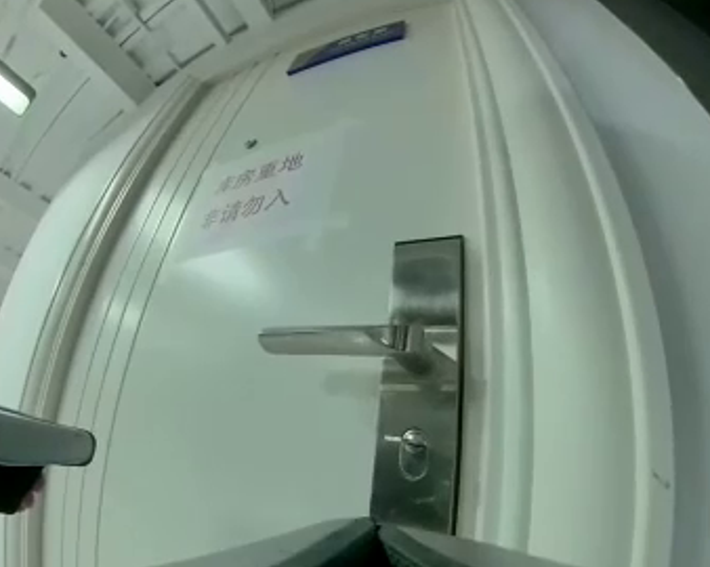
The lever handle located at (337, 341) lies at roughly 23 cm from the camera.
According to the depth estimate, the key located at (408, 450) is 22 cm from the camera.
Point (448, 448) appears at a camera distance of 21 cm.
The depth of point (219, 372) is 35 cm.
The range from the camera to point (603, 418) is 14 cm.
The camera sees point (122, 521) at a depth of 30 cm.
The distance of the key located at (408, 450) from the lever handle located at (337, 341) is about 10 cm.
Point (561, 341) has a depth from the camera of 18 cm.
